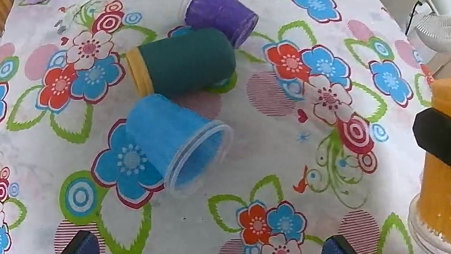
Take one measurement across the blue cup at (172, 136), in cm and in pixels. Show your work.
Actual size: about 9.6 cm
Edge pixels: (136, 105), (209, 167)
Size in the image = sqrt((209 - 136)^2 + (167 - 105)^2) = 96 px
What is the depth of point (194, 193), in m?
0.272
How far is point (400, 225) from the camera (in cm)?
26.3
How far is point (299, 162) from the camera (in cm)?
28.7
